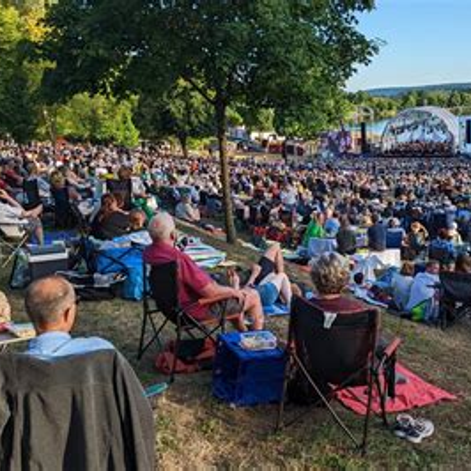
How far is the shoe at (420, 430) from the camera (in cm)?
477.3
